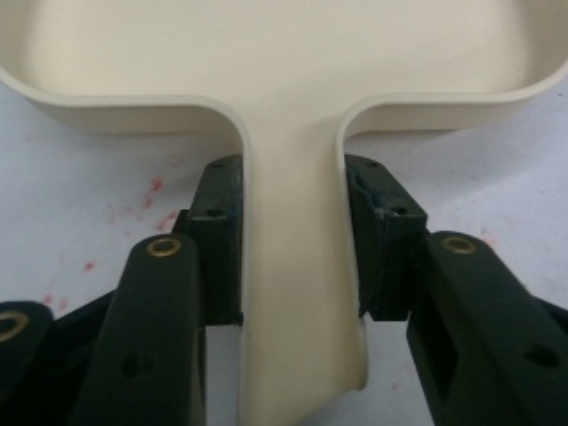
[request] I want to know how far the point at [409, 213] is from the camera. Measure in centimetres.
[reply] 7.4
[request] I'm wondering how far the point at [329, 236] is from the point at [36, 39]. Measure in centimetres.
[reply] 10.9
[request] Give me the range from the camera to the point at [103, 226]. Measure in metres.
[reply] 0.125
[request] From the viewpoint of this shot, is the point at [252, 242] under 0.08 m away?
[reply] No
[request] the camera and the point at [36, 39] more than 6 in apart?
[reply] No
